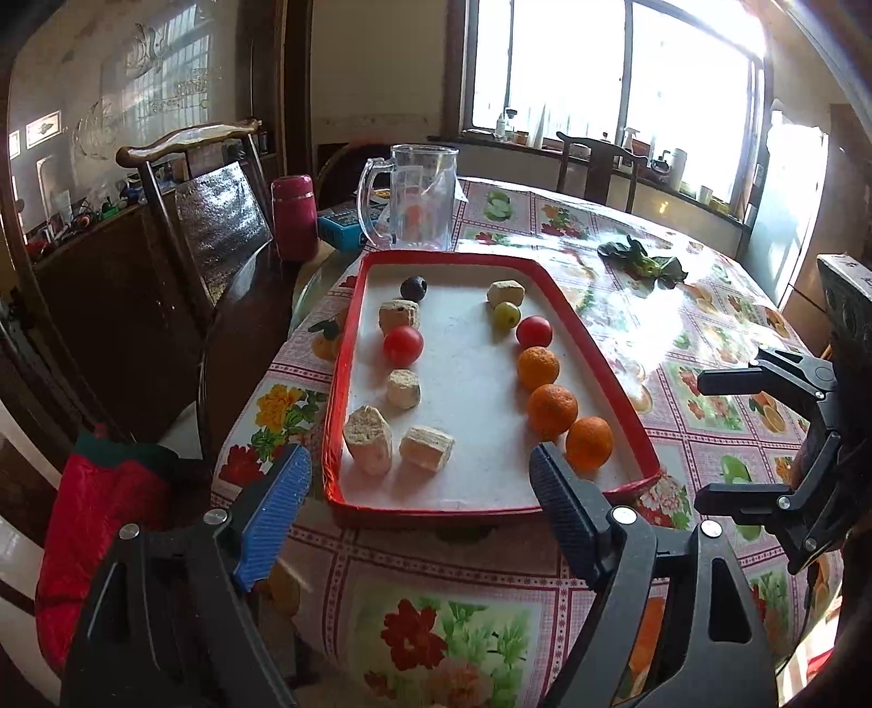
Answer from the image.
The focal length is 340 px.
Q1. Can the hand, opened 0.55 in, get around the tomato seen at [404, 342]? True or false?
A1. False

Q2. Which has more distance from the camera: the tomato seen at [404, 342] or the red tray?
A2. tomato

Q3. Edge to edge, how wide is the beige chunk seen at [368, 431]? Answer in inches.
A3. 1.0

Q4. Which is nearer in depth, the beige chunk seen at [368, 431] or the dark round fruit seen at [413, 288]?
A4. beige chunk

